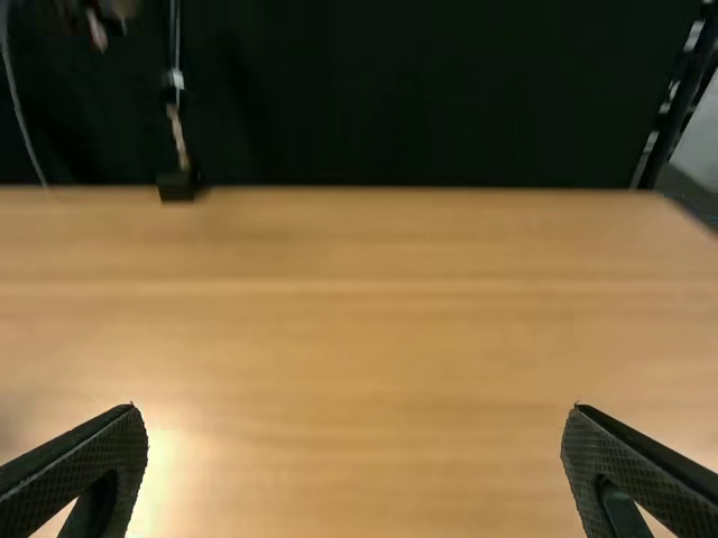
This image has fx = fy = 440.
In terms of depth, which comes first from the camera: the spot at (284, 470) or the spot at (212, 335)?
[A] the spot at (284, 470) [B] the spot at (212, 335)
[A] the spot at (284, 470)
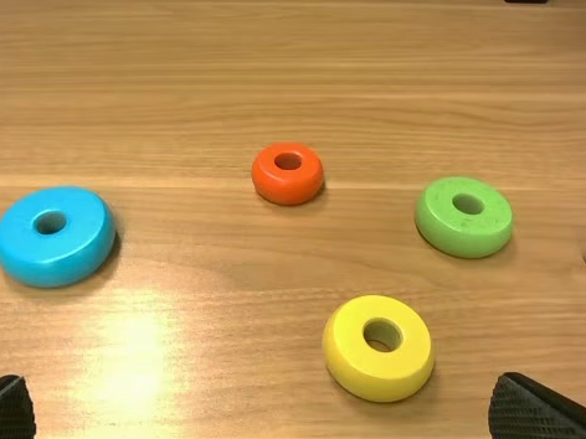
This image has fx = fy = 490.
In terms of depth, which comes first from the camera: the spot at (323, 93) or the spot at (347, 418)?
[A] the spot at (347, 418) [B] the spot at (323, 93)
[A] the spot at (347, 418)
